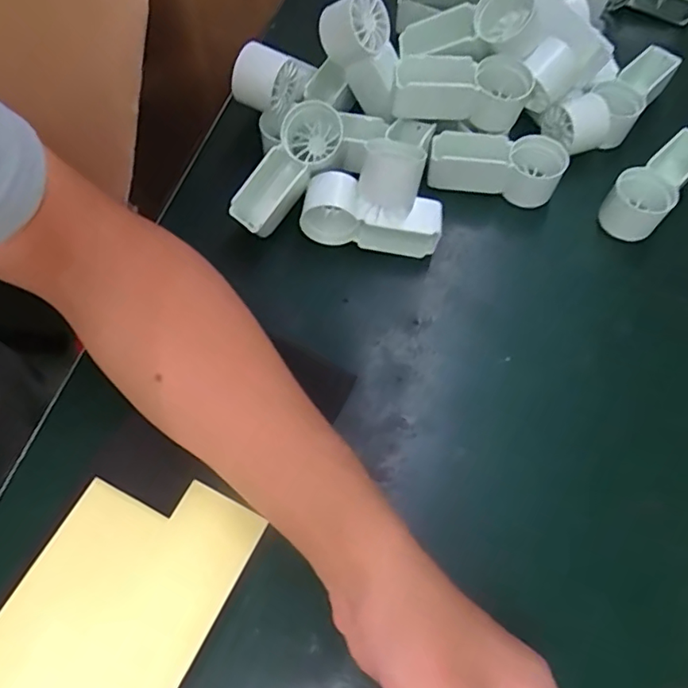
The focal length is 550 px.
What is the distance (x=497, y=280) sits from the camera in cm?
39.0

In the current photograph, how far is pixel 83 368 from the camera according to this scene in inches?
12.72

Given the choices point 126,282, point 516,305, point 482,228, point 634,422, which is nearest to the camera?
point 126,282

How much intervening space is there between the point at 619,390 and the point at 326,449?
0.20 metres

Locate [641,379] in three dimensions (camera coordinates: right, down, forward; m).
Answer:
(0.187, 0.023, 0.353)

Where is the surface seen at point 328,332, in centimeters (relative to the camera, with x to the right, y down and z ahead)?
(-1.1, -0.7, 36.8)

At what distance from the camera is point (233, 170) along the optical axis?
42.4 centimetres

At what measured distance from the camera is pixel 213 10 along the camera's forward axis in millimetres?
432

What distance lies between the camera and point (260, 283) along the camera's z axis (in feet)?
1.25

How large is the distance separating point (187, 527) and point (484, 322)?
0.22 meters

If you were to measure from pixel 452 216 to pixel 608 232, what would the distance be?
11.1 centimetres

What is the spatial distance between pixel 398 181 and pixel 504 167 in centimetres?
8.4

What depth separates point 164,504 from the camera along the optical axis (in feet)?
1.02

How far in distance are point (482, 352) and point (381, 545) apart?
16.3cm

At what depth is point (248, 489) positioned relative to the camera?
0.28 m

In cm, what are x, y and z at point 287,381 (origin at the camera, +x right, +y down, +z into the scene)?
(-2.9, 2.0, 28.6)

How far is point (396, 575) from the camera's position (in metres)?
0.23

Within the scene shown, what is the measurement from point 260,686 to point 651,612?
211 millimetres

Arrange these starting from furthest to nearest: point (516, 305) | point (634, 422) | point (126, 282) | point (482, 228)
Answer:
point (482, 228), point (516, 305), point (634, 422), point (126, 282)

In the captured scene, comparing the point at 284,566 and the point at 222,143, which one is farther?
the point at 222,143

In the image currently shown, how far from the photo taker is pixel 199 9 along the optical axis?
0.42 meters

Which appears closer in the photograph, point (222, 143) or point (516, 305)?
point (516, 305)

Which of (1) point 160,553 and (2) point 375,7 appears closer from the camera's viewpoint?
(1) point 160,553
